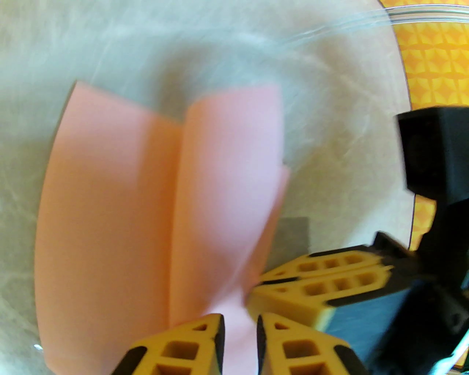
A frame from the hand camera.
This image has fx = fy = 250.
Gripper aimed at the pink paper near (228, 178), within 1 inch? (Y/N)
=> N
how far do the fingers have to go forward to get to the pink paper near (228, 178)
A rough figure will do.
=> Counting only the direction the gripper points, the pink paper near (228, 178) is ahead of the jaw tips by 3 centimeters.
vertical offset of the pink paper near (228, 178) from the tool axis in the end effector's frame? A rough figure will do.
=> The up/down move of the end effector in its own frame that lines it up with the pink paper near (228, 178) is 4 centimeters up.
